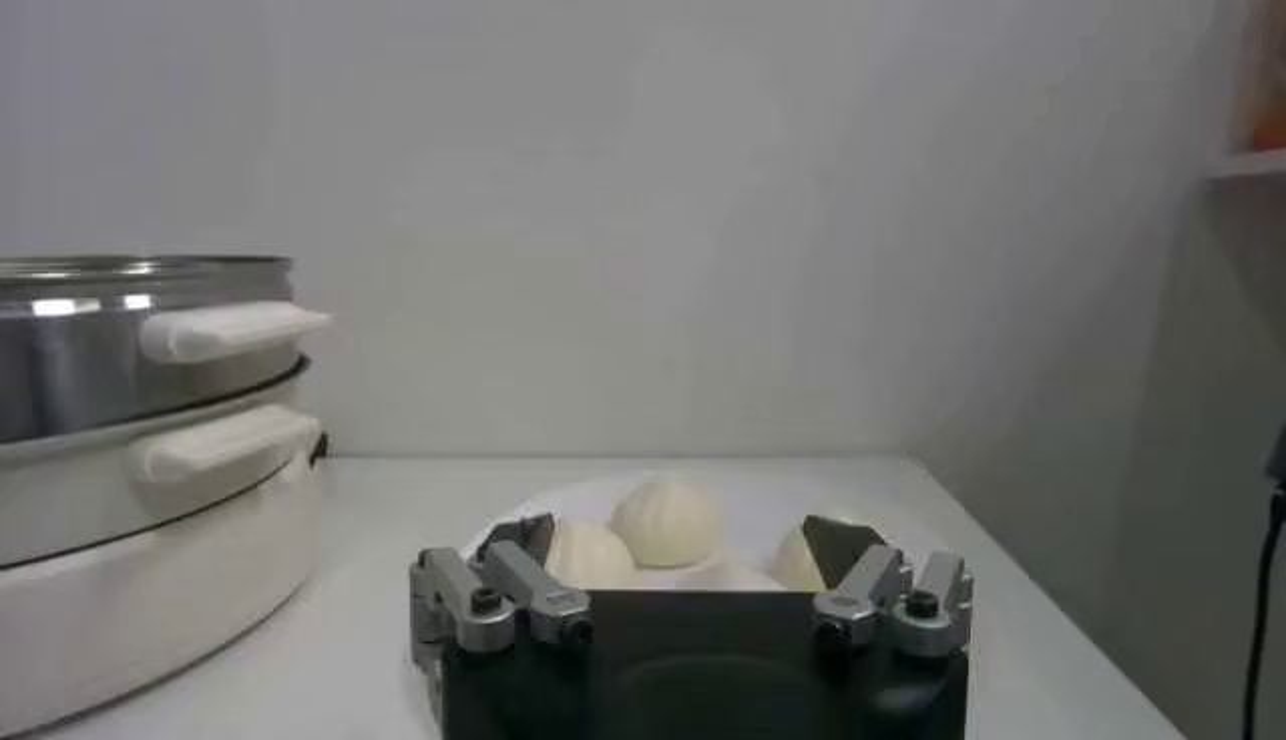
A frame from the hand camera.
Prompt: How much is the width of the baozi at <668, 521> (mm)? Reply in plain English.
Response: In reality, the baozi at <668, 521> is 72 millimetres wide.

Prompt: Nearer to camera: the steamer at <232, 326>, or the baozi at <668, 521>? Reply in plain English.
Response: Looking at the steamer at <232, 326> and the baozi at <668, 521>, the camera sits closer to the steamer.

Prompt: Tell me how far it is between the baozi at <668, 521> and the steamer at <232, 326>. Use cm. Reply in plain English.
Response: The vector from the baozi at <668, 521> to the steamer at <232, 326> has a length of 26.9 centimetres.

